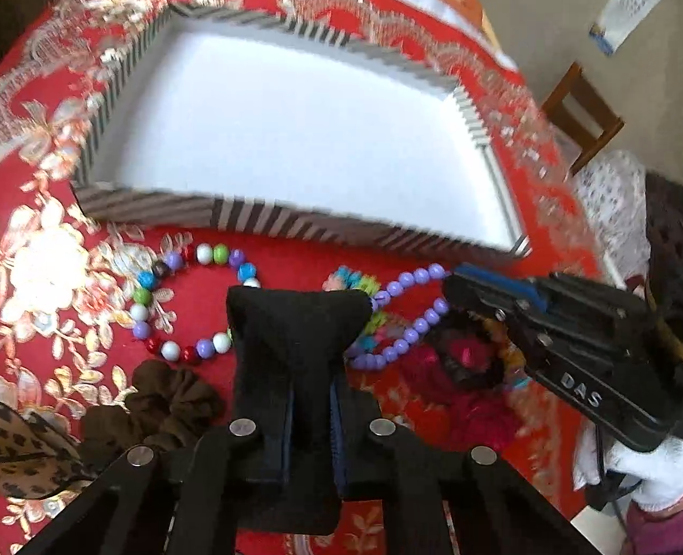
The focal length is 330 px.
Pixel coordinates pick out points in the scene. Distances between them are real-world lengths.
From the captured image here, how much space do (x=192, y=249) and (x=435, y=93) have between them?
331 mm

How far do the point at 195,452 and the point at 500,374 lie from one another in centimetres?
20.2

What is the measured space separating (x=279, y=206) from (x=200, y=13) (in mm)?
238

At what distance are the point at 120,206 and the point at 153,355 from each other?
0.08 metres

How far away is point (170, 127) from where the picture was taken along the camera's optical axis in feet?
0.62

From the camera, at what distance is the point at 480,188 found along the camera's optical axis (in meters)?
0.31

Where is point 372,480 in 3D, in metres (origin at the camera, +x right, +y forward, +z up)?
(0.008, 0.066, -0.046)

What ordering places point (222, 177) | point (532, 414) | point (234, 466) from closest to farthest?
point (234, 466), point (222, 177), point (532, 414)

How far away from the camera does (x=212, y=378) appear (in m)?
0.16

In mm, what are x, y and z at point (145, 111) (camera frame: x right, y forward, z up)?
(-136, 184, 121)

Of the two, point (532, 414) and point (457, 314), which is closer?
point (457, 314)

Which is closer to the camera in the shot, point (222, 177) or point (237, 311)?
point (237, 311)

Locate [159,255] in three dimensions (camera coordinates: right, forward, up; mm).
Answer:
(-100, 164, 13)

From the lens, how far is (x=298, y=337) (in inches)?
4.48

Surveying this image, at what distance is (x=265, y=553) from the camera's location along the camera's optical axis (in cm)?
13.1

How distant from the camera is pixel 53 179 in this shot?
5.71 inches

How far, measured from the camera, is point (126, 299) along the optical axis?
0.15m

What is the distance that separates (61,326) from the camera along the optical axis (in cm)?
12.7

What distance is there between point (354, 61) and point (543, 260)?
0.992 feet

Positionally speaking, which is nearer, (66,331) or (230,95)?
(66,331)

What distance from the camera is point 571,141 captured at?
88.7cm

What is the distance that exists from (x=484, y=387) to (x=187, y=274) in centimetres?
19.6

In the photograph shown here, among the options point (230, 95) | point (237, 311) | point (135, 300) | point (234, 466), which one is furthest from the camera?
point (230, 95)
